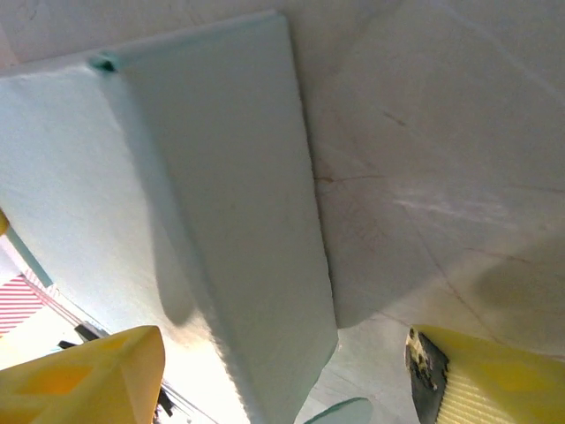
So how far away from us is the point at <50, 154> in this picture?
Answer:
75 mm or so.
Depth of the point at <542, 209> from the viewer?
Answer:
It's roughly 62 mm from the lens.
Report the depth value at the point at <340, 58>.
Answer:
Close to 68 mm.
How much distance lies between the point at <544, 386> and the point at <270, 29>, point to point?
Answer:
My estimate is 83 mm.
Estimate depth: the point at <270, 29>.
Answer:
65 mm from the camera.
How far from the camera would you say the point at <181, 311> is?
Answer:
Roughly 79 mm.
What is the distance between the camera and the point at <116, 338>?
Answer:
82 mm or so.
